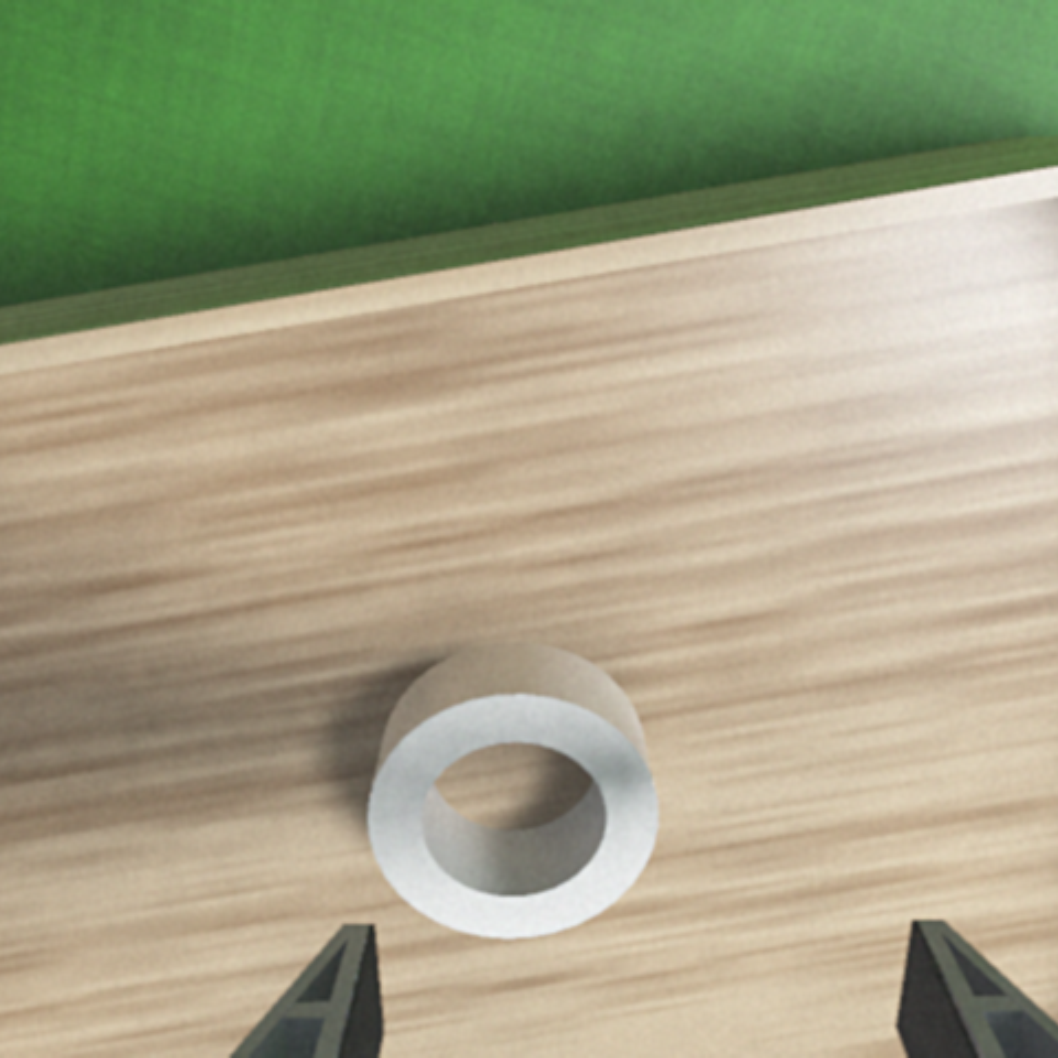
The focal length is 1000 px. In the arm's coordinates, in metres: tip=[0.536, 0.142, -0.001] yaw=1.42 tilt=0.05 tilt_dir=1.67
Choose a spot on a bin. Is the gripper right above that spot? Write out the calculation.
Bin: at (673, 488)
Spot straight below the gripper: (610, 775)
Offset right in the image ≈ 0.012 m
Offset up in the image ≈ 0.044 m
Image right, in the arm's axes = (cos(yaw), sin(yaw)) = (cos(1.42), sin(1.42)) = (0.150, 0.989)
Image up, in the arm's axes = (-sin(yaw), cos(yaw)) = (-0.989, 0.150)
Move = offset right × image right + offset up × image up = 0.012 × (0.150, 0.989) + 0.044 × (-0.989, 0.150) = (-0.042, 0.018) m
Target = tip + move = (0.536, 0.142) + (-0.042, 0.018) = (0.494, 0.160) m
Length of the move = √((-0.042)² + 0.018²) = 0.046 m
Lined up (within 0.02 m)? 0.046 ≥ 0.02, so no
